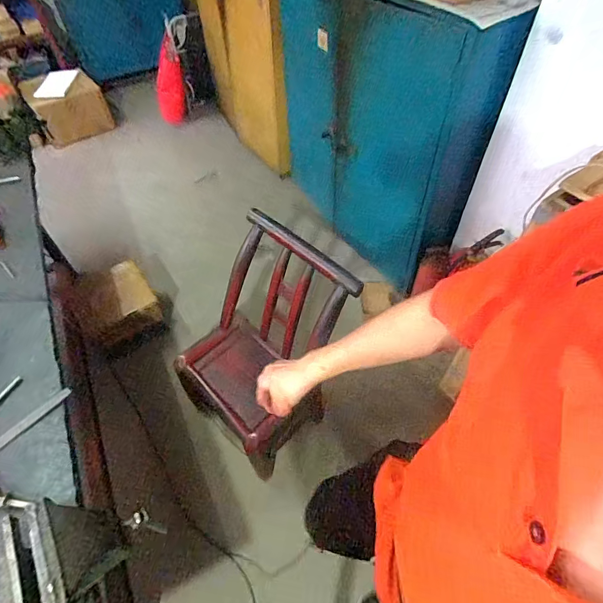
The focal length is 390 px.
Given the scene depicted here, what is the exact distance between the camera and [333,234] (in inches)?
76.57

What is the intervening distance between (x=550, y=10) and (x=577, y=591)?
1142 mm

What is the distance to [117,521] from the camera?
1.171 m

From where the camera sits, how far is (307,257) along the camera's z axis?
3.240ft

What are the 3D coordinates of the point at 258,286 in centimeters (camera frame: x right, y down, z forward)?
(-19.0, -6.9, 172.1)

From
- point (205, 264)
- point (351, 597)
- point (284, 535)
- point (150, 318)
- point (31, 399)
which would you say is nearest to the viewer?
point (31, 399)

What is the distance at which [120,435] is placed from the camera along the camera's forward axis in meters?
1.272

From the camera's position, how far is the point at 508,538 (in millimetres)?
244

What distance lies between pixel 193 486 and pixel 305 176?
4.248 ft

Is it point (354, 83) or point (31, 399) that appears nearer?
point (31, 399)

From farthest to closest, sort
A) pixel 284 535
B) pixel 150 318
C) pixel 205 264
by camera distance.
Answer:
pixel 205 264, pixel 150 318, pixel 284 535

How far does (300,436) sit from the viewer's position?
1.378 metres

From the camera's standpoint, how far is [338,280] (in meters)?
0.949

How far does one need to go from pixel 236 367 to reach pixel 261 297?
0.556 m

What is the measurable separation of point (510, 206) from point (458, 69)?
456 mm

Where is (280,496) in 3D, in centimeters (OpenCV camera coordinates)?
(-7.2, 64.4, 133.6)

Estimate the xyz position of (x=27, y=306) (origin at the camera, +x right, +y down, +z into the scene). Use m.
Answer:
(-0.741, 0.011, 1.048)

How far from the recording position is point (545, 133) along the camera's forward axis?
1.069 metres

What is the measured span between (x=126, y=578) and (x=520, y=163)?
5.340ft

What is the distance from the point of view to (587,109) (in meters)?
0.953

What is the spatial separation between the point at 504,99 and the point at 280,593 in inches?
60.58

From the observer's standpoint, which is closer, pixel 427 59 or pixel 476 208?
pixel 427 59

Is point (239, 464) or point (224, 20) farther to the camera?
point (224, 20)
